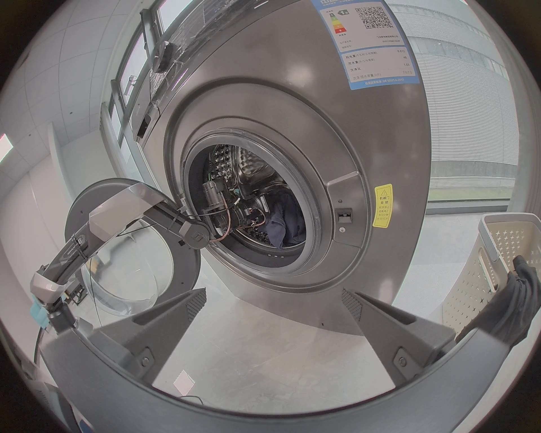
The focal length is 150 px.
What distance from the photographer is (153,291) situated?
27.8 cm

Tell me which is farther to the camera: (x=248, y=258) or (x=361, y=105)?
(x=248, y=258)

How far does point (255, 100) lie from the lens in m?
0.14

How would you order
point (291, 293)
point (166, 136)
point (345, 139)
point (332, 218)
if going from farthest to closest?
point (291, 293) → point (166, 136) → point (332, 218) → point (345, 139)

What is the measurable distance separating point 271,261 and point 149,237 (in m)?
0.33

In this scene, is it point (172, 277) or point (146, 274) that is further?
point (172, 277)

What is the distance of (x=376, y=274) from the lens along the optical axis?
0.623 feet

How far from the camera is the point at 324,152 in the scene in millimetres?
146

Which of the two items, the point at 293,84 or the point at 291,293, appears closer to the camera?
the point at 293,84

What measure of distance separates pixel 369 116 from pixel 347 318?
1.395ft

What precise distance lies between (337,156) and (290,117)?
6.6cm

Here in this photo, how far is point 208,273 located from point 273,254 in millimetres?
691

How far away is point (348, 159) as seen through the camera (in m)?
0.13

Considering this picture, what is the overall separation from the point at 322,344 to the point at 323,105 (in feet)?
1.97

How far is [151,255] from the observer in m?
0.30

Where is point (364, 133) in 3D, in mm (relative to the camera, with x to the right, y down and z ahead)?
(87, -78, 111)

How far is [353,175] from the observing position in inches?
5.55

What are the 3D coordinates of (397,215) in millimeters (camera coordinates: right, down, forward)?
(142, -1, 133)

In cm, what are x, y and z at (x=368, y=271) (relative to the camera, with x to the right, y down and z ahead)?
(15.4, 8.7, 19.5)

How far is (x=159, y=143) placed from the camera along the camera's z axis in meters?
0.26

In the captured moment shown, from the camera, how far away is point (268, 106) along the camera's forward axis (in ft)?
0.47

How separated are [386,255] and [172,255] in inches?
19.09

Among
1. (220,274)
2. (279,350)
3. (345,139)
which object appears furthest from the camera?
(220,274)
